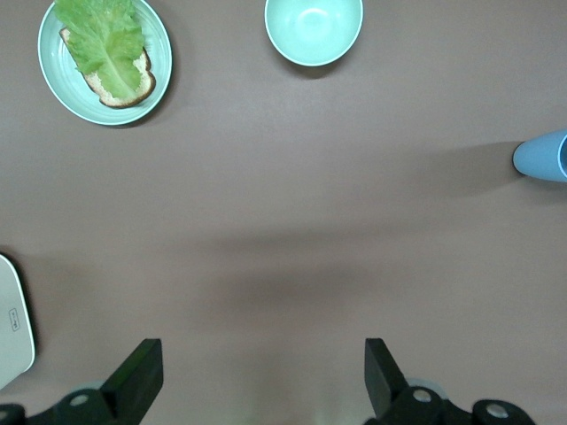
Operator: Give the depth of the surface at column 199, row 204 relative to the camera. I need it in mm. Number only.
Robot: 573
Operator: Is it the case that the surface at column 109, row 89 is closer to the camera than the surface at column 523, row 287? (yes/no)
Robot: yes
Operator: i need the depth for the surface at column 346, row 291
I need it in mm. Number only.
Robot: 598
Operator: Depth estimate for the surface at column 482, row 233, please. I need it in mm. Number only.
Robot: 576
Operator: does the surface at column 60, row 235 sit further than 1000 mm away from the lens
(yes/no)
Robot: no
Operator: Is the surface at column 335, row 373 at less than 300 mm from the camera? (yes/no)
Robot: no
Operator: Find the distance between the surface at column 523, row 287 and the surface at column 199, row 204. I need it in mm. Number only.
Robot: 576
